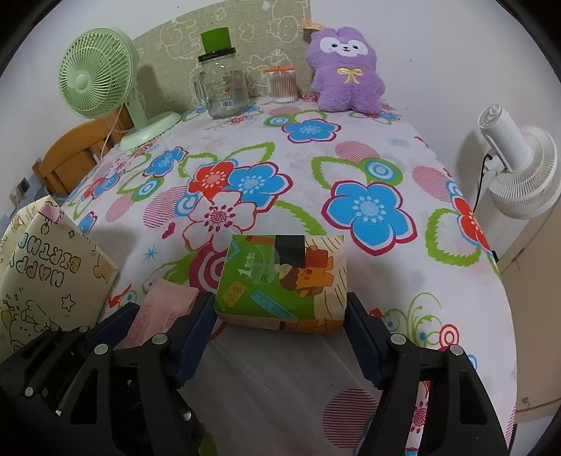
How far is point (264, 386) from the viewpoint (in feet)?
0.32

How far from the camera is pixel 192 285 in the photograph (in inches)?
5.64

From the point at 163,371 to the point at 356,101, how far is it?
41.1 centimetres

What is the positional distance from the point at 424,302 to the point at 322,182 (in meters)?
0.14

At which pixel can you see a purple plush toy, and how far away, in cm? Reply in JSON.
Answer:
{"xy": [345, 70], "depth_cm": 27.0}

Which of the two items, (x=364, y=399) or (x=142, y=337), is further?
(x=142, y=337)

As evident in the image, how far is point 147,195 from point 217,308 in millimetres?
200

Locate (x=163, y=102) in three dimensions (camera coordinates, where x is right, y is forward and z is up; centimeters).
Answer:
(-32.3, 45.0, 38.7)

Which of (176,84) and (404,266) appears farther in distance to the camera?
(176,84)

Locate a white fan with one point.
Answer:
(519, 165)

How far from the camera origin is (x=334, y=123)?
28.8cm

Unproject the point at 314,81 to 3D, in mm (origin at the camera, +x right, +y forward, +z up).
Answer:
(65, 312, 289)

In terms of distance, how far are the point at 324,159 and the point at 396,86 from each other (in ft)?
1.26

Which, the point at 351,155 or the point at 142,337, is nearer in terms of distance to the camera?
the point at 142,337

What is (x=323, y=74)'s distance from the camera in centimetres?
28.9

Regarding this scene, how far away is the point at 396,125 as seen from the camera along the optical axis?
280 millimetres

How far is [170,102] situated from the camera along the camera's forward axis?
0.45m

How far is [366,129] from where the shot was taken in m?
0.27

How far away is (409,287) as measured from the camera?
0.12 metres

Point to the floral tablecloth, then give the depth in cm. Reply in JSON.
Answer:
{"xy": [351, 168], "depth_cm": 20.6}
